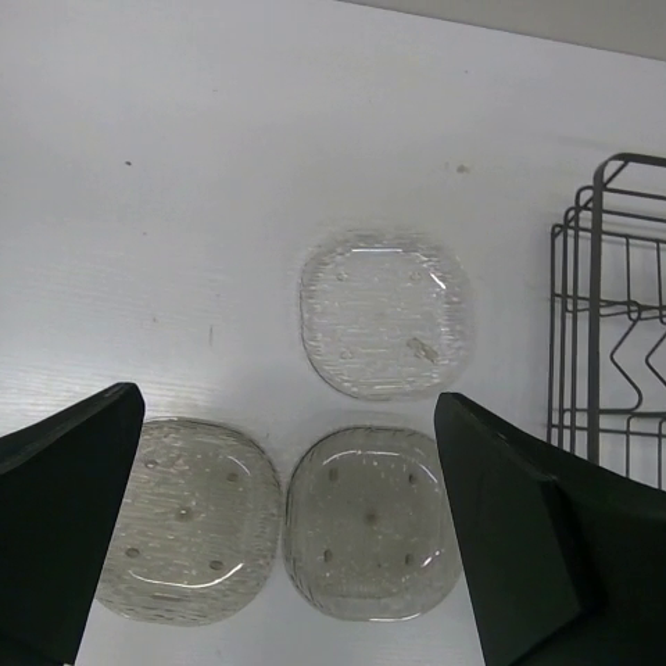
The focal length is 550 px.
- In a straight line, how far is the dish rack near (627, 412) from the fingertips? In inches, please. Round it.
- Right now, the dish rack is 17 inches from the gripper tips.
